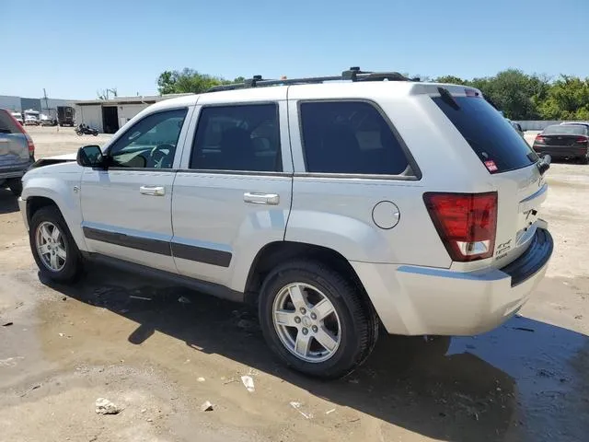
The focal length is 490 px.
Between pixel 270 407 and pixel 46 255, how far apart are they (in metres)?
3.35

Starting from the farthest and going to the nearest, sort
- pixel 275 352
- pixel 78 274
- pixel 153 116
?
pixel 78 274 > pixel 153 116 > pixel 275 352

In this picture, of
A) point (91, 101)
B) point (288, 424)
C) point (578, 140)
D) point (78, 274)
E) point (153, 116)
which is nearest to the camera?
point (288, 424)

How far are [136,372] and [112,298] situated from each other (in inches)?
60.4

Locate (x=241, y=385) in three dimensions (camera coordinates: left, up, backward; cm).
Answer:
(36, -112, -335)

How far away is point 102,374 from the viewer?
3.46m

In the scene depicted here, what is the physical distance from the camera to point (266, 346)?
3.91 m

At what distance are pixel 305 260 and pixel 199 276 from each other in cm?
105

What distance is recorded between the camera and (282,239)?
10.6 feet

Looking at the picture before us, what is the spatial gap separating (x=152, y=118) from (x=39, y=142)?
3136 centimetres

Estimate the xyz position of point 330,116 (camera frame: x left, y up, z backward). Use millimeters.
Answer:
(-239, 687, -3229)

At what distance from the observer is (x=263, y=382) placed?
11.1ft

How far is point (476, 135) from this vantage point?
3.01m

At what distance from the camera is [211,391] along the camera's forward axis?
3.27m

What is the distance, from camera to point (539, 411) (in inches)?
122

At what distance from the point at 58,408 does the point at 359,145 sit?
2499mm

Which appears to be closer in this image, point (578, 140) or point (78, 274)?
point (78, 274)

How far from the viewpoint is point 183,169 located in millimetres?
3824

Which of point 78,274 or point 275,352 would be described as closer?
point 275,352

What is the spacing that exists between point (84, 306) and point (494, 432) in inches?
144

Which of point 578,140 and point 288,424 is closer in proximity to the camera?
point 288,424

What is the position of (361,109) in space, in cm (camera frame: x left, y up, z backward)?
(-42, 71, -311)

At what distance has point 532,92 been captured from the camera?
79.6 meters
